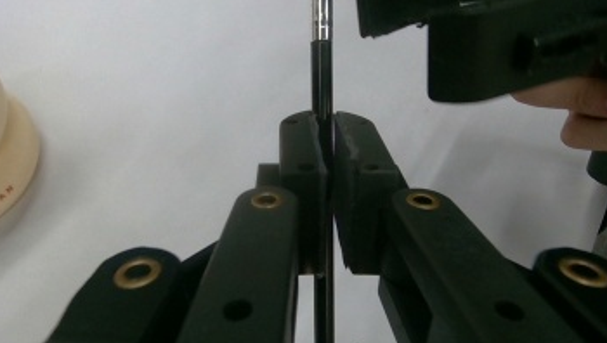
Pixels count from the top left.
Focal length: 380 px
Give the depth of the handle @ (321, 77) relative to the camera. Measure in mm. 95 millimetres
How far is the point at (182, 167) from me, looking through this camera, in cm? 23 centimetres
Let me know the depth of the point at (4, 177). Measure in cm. 19 centimetres
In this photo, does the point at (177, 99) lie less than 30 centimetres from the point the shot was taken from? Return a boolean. true
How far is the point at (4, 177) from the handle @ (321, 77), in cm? 18 centimetres
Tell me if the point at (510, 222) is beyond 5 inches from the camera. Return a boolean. true
